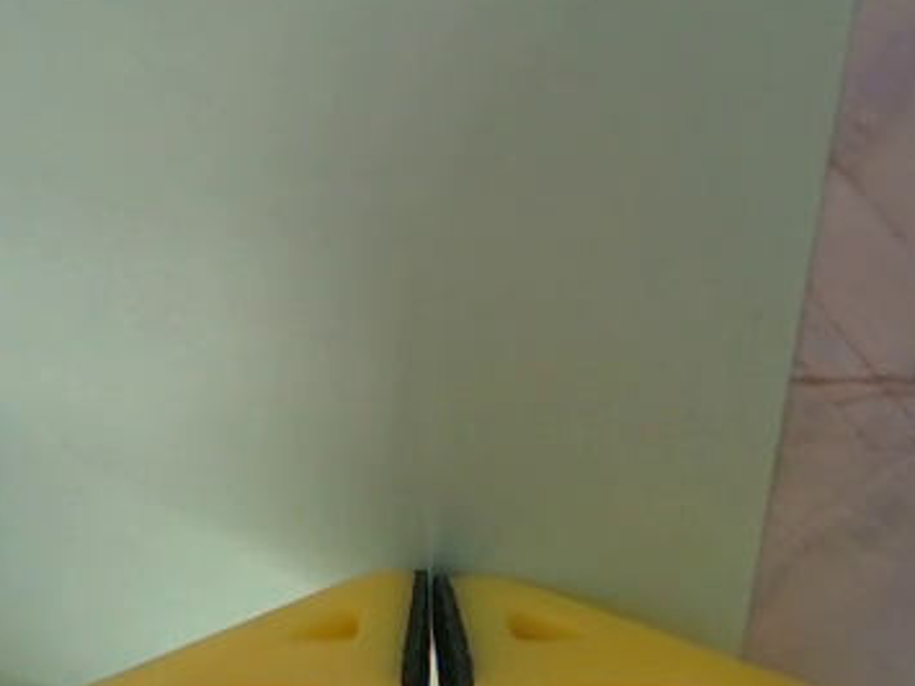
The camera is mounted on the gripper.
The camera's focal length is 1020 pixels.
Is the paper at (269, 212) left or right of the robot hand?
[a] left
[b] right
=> [a] left
